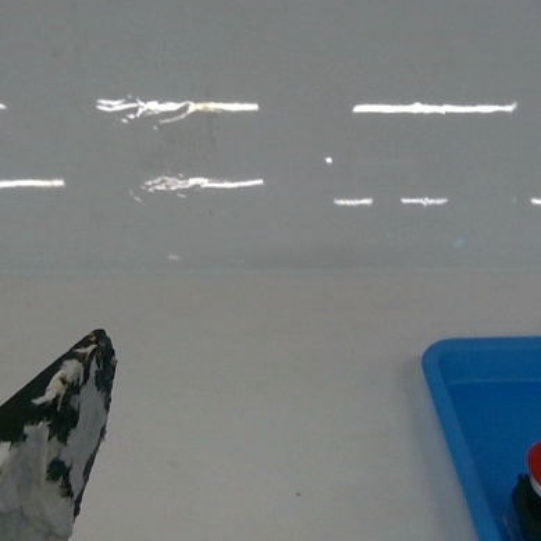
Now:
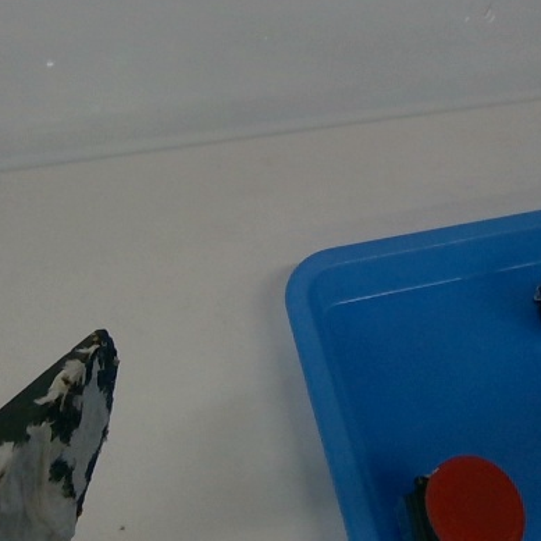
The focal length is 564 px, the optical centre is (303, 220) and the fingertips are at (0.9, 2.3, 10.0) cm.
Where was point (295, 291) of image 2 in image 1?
[429, 358]
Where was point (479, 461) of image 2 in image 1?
out of view
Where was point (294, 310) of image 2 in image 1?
[429, 369]
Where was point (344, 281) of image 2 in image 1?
[464, 362]
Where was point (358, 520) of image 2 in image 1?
[480, 512]
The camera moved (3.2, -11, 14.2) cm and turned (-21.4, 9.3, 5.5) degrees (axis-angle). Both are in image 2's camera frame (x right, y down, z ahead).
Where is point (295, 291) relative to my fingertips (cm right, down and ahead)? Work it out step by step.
In image 1: (429, 358)
Lens distortion: small
Without the rotation = (429, 358) rotated by (21.4, -9.3, -5.5) degrees = (335, 136)
Parallax in y = 136 - 291 = -155 px
Pixels from centre = 136 - 220 = -84 px
Depth = (focal length * move down - pixels from centre * move ahead) / parallax = (564 * (-11) - (-84) * 14.2) / (-155) = (-6204 - (-1192.8)) / (-155) = -5011.2 / (-155) = 32.3 cm
Right of the camera = (x - centre x) * depth / focal length = (295 - 303) * 32.3 / 564 = -0.5 cm
Down from the camera = (y - centre y) * depth / focal length = (291 - 220) * 32.3 / 564 = 4.1 cm
Offset = (right, down, depth) - fingertips = (-0.5, 4.1, 32.3) - (0.9, 2.3, 10.0) = (-1.4, 1.8, 22.3) cm
Would closing now pinch that exact spot? no
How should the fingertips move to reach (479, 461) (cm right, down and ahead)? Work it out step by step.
In image 1: out of view, so can't triangulate
Depth ~ 22.6 cm
Right of the camera ~ 7.1 cm
Down from the camera ~ 9.8 cm
Offset = (right, down, depth) - fingertips = (7.1, 9.8, 22.6) - (0.9, 2.3, 10.0) = (6.2, 7.5, 12.6) cm
Would closing now pinch that exact spot? no
